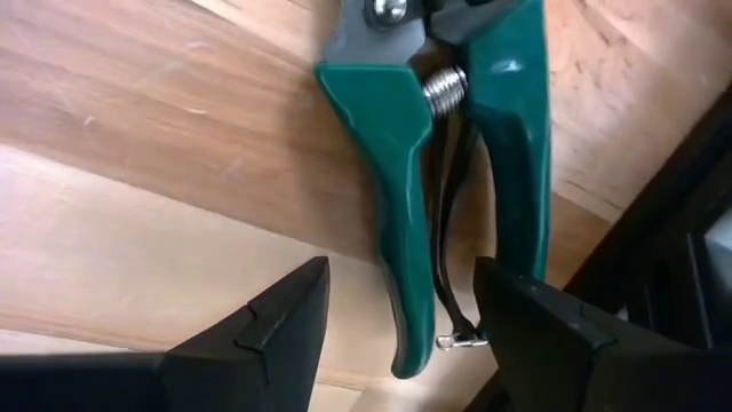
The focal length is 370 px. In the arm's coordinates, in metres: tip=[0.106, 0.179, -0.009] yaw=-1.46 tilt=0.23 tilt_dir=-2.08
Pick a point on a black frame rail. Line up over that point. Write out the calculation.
Black frame rail: pixel (662, 229)
Going straight down, the gripper lands at: (409, 272)
Offset right in the picture ≈ 0.086 m
Offset up in the picture ≈ 0.006 m
Picture right, in the arm's axes = (cos(yaw), sin(yaw)) = (cos(-1.46), sin(-1.46)) = (0.111, -0.994)
Picture up, in the arm's axes = (-sin(yaw), cos(yaw)) = (0.994, 0.111)
Move = offset right × picture right + offset up × picture up = 0.086 × (0.111, -0.994) + 0.006 × (0.994, 0.111) = (0.016, -0.085) m
Goal = tip + move = (0.106, 0.179) + (0.016, -0.085) = (0.122, 0.094) m
Length of the move = √(0.016² + (-0.085)²) = 0.086 m
Lined up before the move (within 0.02 m)? 0.086 ≥ 0.02, so no
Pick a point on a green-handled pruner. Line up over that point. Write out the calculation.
Green-handled pruner: pixel (459, 149)
Going straight down, the gripper lands at: (409, 272)
Offset right in the picture ≈ 0.014 m
Offset up in the picture ≈ 0.036 m
Picture right, in the arm's axes = (cos(yaw), sin(yaw)) = (cos(-1.46), sin(-1.46)) = (0.111, -0.994)
Picture up, in the arm's axes = (-sin(yaw), cos(yaw)) = (0.994, 0.111)
Move = offset right × picture right + offset up × picture up = 0.014 × (0.111, -0.994) + 0.036 × (0.994, 0.111) = (0.037, -0.010) m
Goal = tip + move = (0.106, 0.179) + (0.037, -0.010) = (0.143, 0.169) m
Length of the move = √(0.037² + (-0.010)²) = 0.038 m
Lined up before the move (within 0.02 m)? 0.038 ≥ 0.02, so no
